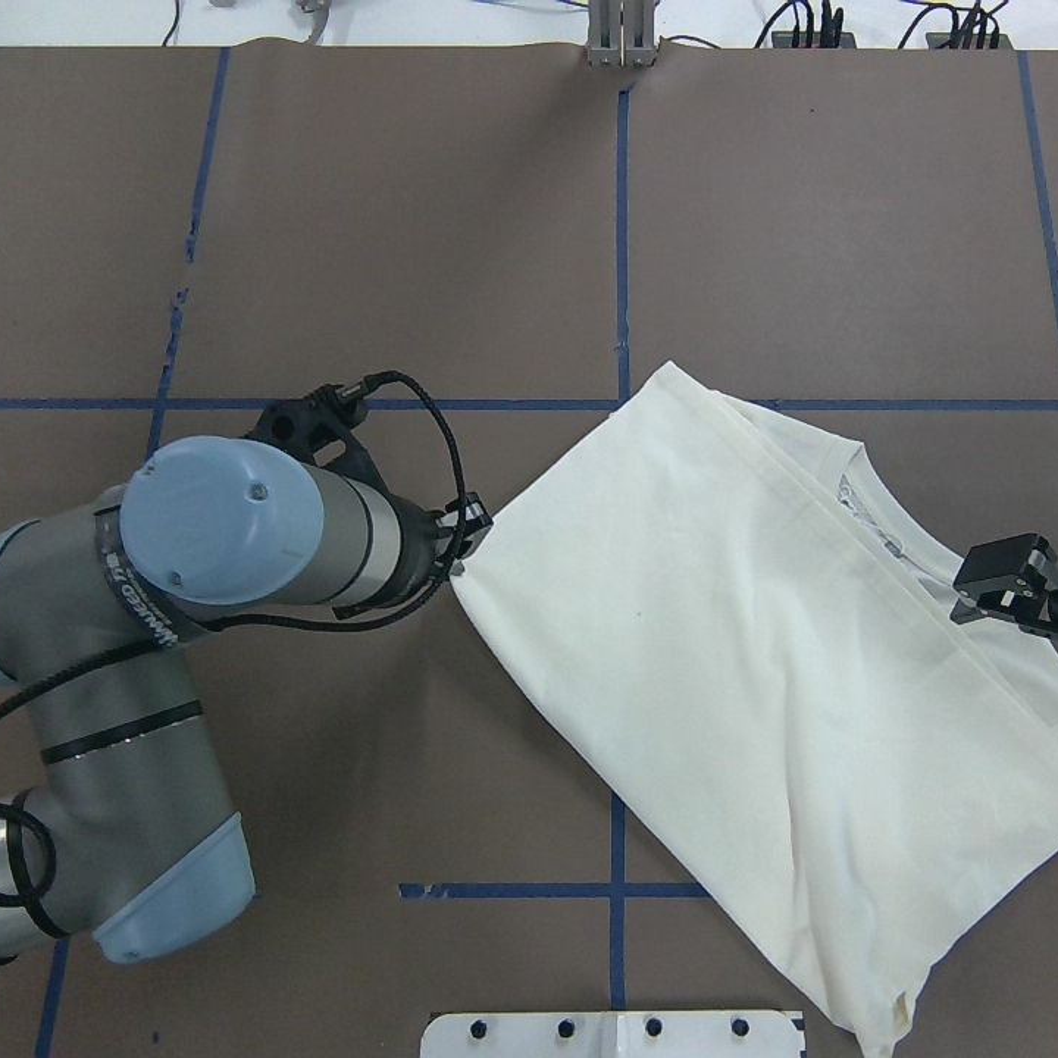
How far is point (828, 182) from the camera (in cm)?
98.5
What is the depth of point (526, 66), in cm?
103.1
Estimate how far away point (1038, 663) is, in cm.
81.6
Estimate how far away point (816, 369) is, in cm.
91.5
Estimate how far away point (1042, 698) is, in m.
0.800
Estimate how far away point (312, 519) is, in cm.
48.4
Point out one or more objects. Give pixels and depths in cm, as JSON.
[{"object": "aluminium frame post", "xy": [619, 33], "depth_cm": 99.5}]
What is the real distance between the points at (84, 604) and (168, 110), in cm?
72.2
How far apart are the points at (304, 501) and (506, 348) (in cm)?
46.3
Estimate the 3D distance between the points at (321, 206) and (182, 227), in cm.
12.7
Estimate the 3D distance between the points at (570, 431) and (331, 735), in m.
0.317
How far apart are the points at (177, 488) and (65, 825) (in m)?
0.170
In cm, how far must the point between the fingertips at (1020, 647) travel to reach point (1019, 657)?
19.2
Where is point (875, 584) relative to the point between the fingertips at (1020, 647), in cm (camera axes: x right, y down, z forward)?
-4.7, -2.9, 19.5
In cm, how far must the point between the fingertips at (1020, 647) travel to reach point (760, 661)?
22.8
